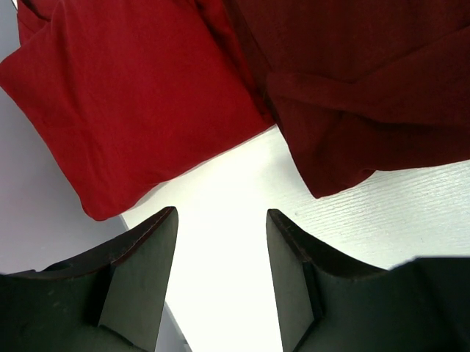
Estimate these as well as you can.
the red t-shirt located at (133,96) along-axis offset from the gripper tips (meters) = 0.13
the red t-shirt located at (133,96) L/R of the gripper = left
